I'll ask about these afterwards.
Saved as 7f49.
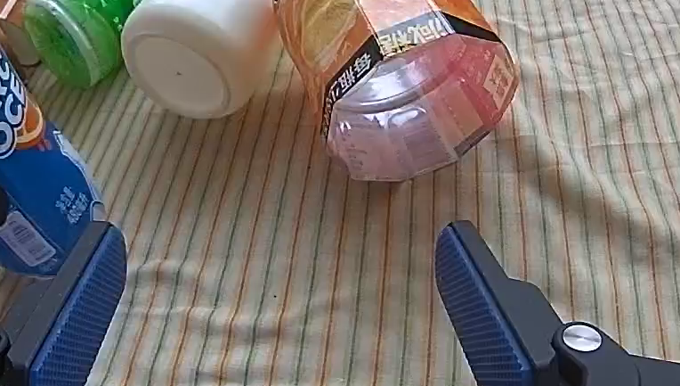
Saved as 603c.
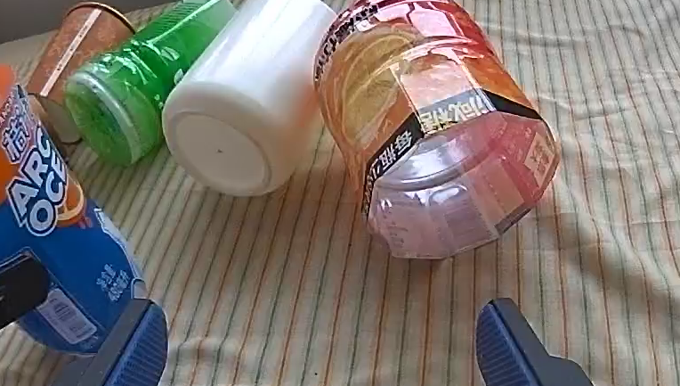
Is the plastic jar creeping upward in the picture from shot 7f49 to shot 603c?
no
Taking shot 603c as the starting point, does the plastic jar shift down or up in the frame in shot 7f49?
up
